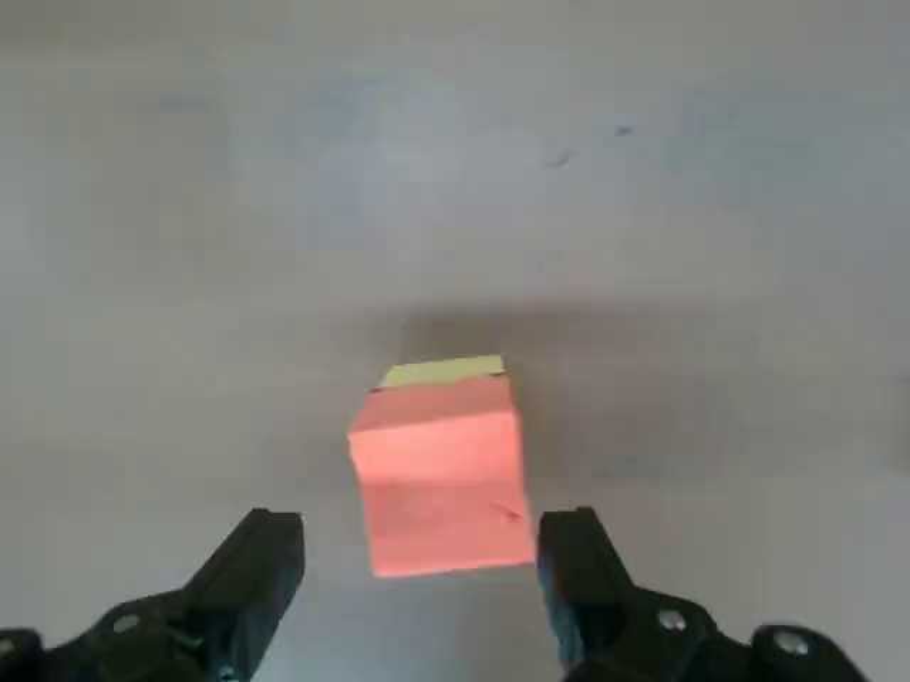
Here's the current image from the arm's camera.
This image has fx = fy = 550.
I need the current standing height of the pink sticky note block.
It stands 12.6 cm high.

